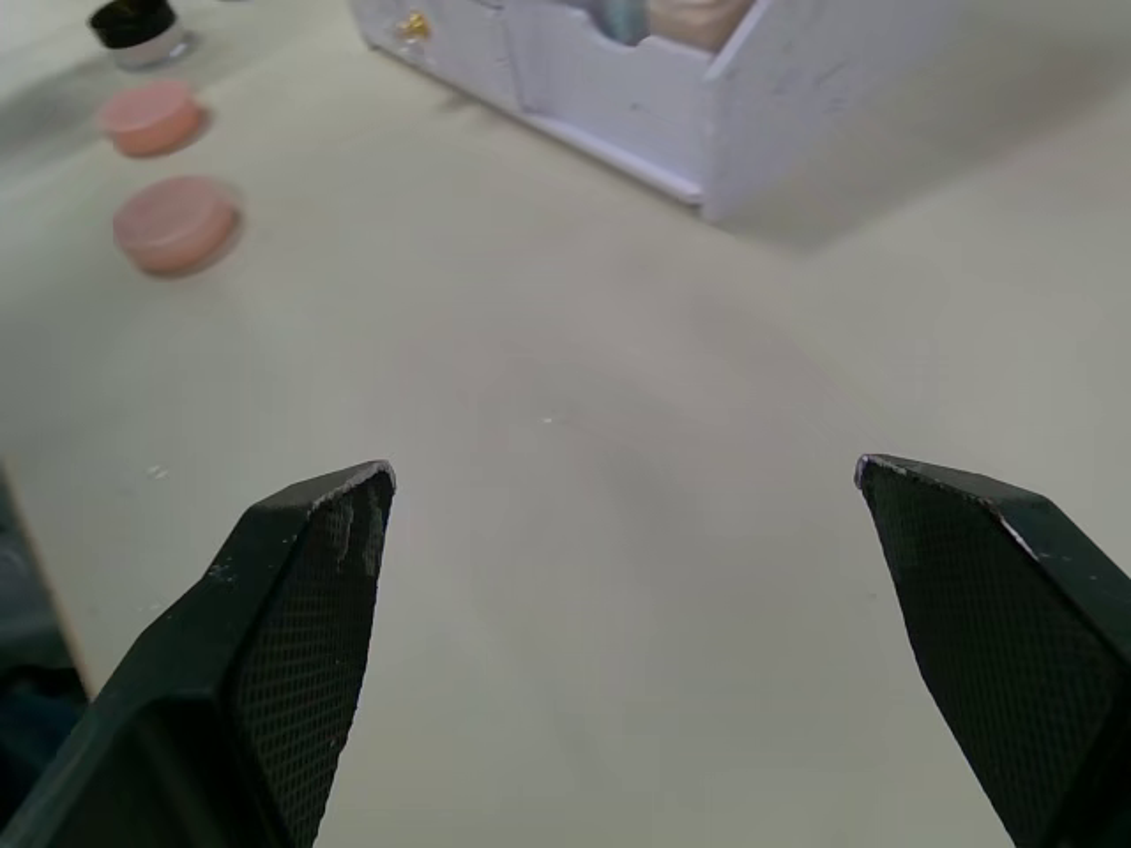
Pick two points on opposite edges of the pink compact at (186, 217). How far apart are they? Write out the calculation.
True span ~ 5.4 cm
Opposite edges: (127, 253), (227, 193)
Span in pixels = sqrt((227 - 127)**2 + (253 - 193)**2) = 117 px
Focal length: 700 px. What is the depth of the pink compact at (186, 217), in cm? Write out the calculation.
Depth = focal length * true span / span in pixels = 700 * 5.4 / 117 = 32.3 cm
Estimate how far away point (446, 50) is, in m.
0.353
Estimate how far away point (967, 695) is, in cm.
7.6
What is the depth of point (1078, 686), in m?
0.060
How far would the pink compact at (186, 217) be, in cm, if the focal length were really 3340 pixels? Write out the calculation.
Depth = focal length * true span / span in pixels = 3340 * 5.4 / 117 = 154.2 cm
